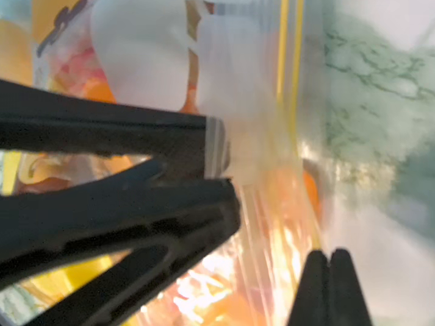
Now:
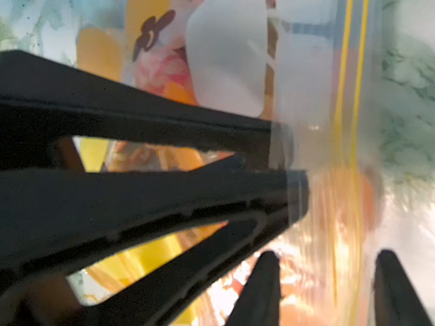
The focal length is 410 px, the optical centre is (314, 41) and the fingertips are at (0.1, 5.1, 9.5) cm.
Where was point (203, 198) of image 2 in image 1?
[74, 228]
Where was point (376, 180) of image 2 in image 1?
[321, 178]
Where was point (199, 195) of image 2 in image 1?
[68, 225]
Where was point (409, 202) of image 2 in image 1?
[357, 202]
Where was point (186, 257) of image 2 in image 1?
[79, 296]
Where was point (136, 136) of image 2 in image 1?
[7, 144]
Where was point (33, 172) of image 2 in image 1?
out of view
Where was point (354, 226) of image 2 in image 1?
[298, 230]
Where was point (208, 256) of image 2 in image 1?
[105, 294]
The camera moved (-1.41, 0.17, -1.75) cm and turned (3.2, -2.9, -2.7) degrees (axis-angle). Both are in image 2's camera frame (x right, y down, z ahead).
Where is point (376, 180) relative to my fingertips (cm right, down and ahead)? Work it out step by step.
In image 1: (321, 178)
Lens distortion: small
Corrected for the turn = (321, 178) rotated by (-3.2, 2.9, 2.7) degrees = (335, 205)
Parallax in x = 335 - 376 = -41 px
Pixels from centre = 335 - 314 = 21 px
Depth = (focal length * move right - pixels from centre * move ahead) / parallax = (410 * (-1.41) - 21 * (-1.75)) / (-41) = (-578.1 - (-36.75)) / (-41) = -541.35 / (-41) = 13.2 cm
Right of the camera: about 2.0 cm
Down from the camera: about 4.2 cm
From the fingertips = (right, down, depth) - fingertips = (2.0, 4.2, 13.2) - (0.1, 5.1, 9.5) = (1.9, -0.9, 3.7) cm
If I closed now, would that point be between the fingertips? no
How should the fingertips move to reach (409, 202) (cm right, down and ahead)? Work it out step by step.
In image 1: (357, 202)
Lens distortion: small
Corrected for the turn = (357, 202) rotated by (-3.2, 2.9, 2.7) degrees = (371, 233)
Parallax in x = 371 - 409 = -38 px
Pixels from centre = 371 - 314 = 57 px
Depth = (focal length * move right - pixels from centre * move ahead) / parallax = (410 * (-1.41) - 57 * (-1.75)) / (-38) = (-578.1 - (-99.75)) / (-38) = -478.35 / (-38) = 12.6 cm
Right of the camera: about 2.9 cm
Down from the camera: about 4.7 cm
From the fingertips = (right, down, depth) - fingertips = (2.9, 4.7, 12.6) - (0.1, 5.1, 9.5) = (2.8, -0.4, 3.1) cm
If I closed now, would that point be between the fingertips? no
